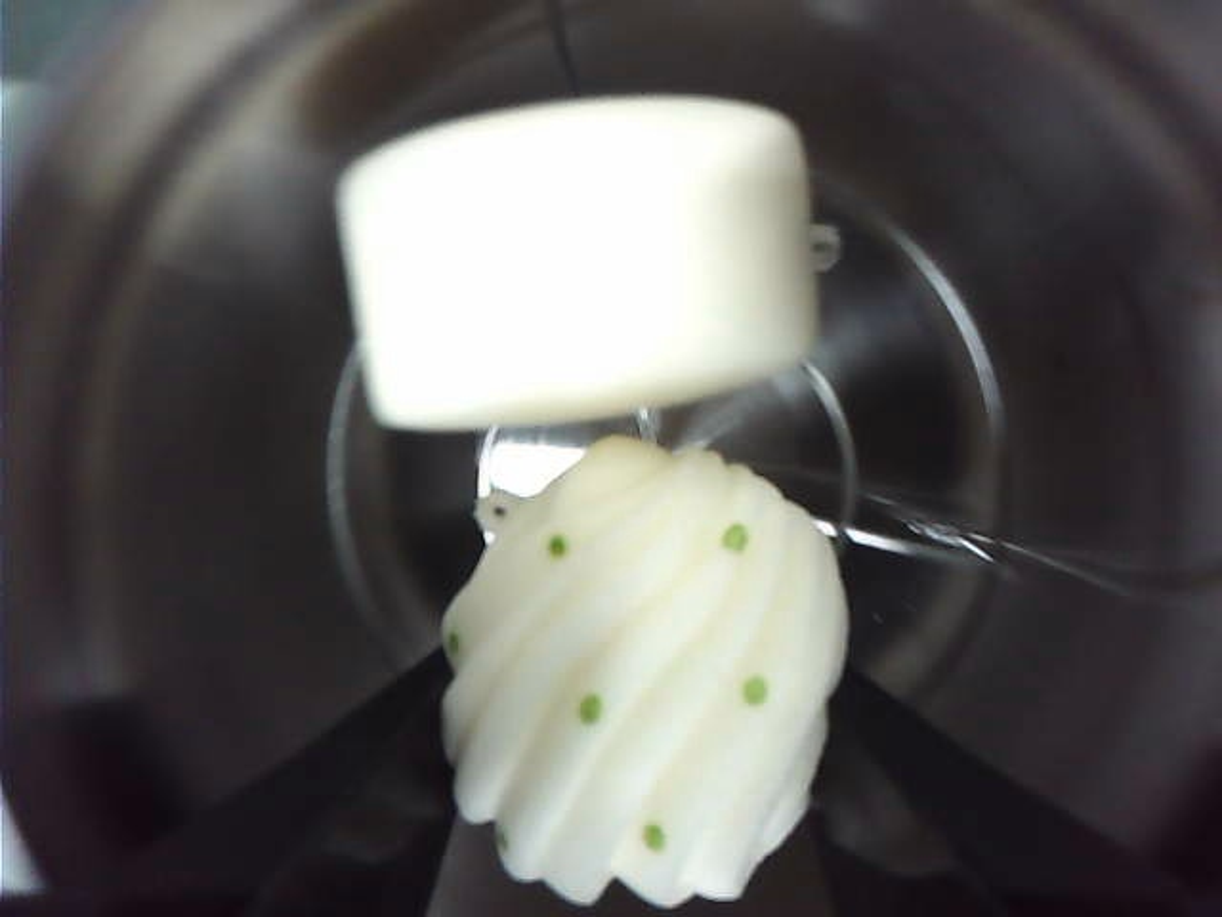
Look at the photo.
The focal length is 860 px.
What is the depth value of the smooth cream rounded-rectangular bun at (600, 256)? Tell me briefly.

3.8 inches or so.

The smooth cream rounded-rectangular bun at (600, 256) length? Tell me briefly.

2.3 inches, roughly.

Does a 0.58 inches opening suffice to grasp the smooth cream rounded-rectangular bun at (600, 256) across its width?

no

